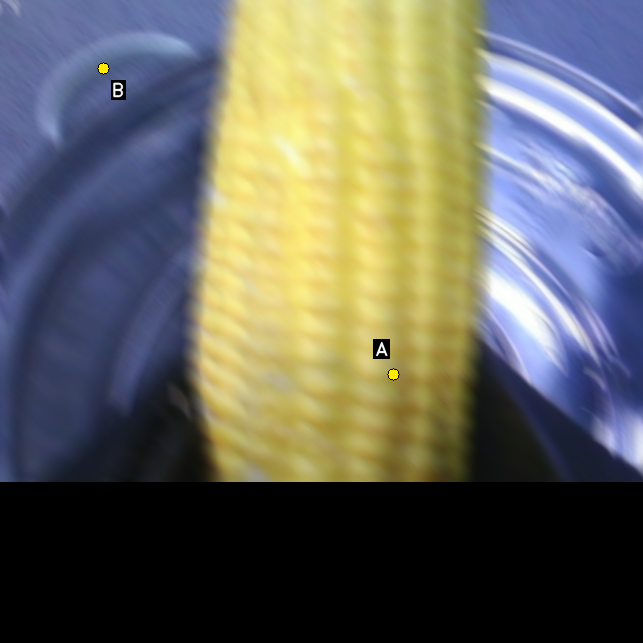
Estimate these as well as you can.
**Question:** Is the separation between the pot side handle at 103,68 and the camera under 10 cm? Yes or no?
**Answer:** no

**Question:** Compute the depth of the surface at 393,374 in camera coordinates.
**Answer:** The depth is 9.5 cm.

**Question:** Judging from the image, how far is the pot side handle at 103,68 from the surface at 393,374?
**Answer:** They're about 21.5 cm apart.

